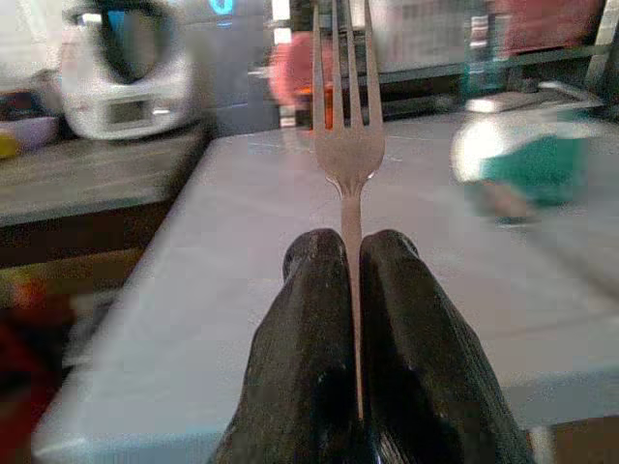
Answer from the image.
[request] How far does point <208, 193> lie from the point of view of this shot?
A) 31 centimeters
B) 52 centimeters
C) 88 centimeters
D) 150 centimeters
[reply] B)
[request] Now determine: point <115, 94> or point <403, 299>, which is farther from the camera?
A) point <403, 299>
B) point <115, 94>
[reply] B)
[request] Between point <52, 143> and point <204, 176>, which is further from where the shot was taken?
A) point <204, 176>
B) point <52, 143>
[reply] B)
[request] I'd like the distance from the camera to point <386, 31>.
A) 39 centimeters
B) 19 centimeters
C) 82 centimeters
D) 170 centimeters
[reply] C)
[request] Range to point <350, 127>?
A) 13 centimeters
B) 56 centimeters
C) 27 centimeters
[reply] A)
